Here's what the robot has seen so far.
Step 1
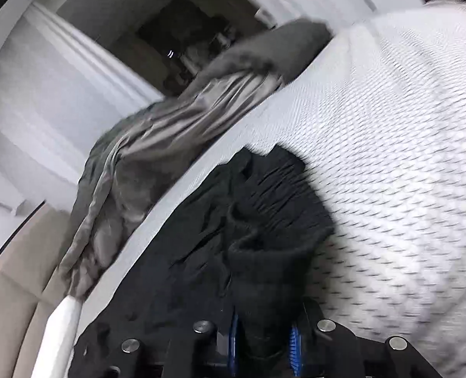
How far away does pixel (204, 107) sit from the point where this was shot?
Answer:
73.0 centimeters
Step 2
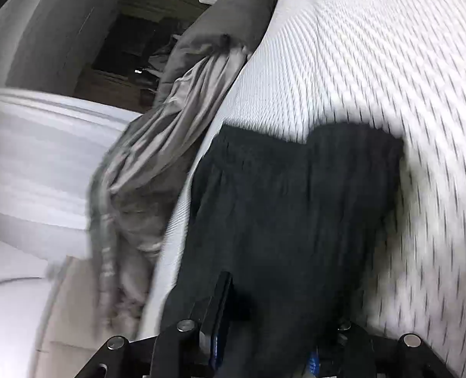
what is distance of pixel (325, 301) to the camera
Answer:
8.4 centimeters
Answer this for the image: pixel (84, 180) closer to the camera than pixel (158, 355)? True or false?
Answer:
False
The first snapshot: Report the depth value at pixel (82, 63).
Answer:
144.5 centimeters
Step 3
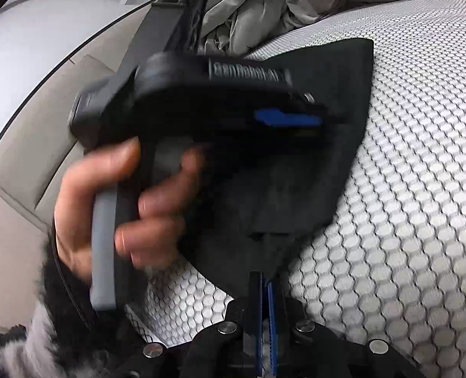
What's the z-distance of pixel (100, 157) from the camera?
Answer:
11.2 centimeters
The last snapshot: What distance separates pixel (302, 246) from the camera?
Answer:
11.3 centimeters
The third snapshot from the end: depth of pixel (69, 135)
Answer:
174.0 centimeters
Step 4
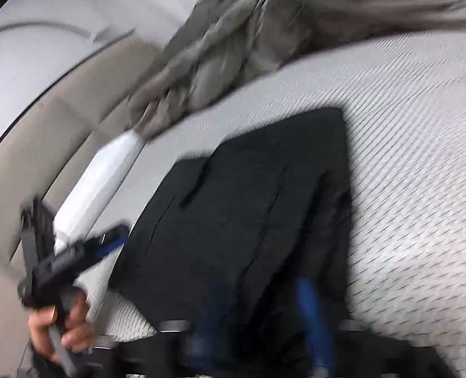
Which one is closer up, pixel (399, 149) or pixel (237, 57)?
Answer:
Pixel (399, 149)
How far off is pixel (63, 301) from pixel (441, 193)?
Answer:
37.9 centimeters
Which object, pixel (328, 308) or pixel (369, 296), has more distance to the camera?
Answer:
Pixel (369, 296)
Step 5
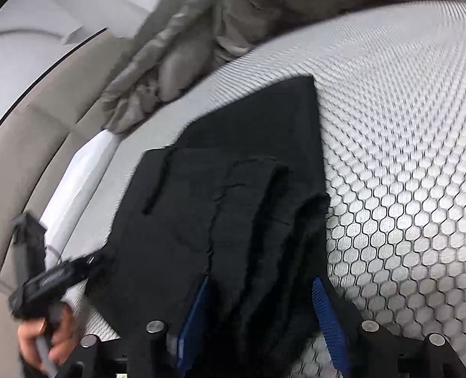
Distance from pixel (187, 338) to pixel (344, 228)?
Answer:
9.3 centimeters
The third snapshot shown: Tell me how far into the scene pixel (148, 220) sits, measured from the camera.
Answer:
12.4 centimeters
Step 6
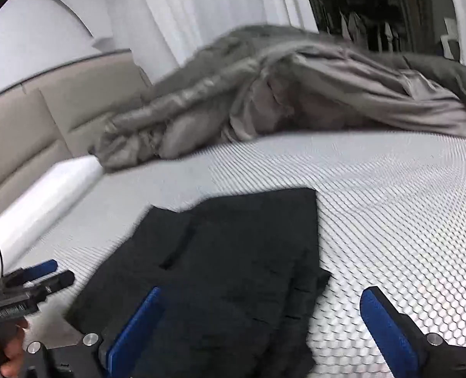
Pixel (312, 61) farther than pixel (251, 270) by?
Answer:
25.1 centimeters
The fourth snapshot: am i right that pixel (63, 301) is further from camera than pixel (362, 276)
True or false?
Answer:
True
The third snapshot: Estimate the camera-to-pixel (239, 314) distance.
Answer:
8.3 centimeters
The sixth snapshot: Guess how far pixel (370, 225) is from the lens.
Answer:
24.6 centimeters
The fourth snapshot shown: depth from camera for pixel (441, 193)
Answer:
11.2 centimeters
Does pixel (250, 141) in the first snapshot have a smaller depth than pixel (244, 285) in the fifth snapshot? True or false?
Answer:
False
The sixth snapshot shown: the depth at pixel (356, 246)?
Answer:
22.7 centimeters
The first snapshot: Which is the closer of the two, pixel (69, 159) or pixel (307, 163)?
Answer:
Pixel (307, 163)
